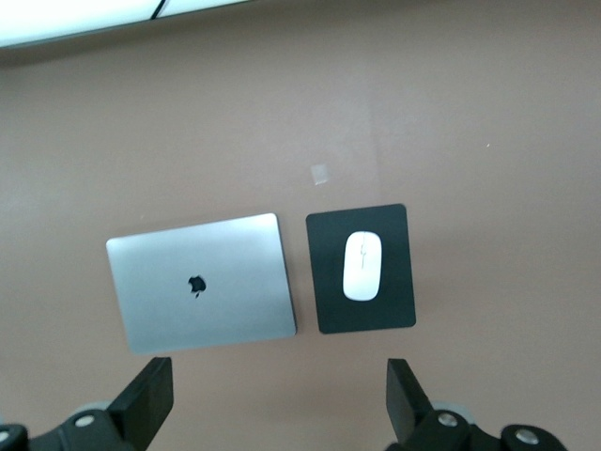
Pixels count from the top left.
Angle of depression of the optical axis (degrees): 82
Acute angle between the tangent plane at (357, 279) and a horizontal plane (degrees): 10
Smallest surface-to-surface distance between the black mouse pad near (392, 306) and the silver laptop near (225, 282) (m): 0.037
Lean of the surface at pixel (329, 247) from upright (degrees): 90
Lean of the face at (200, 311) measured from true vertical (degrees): 88
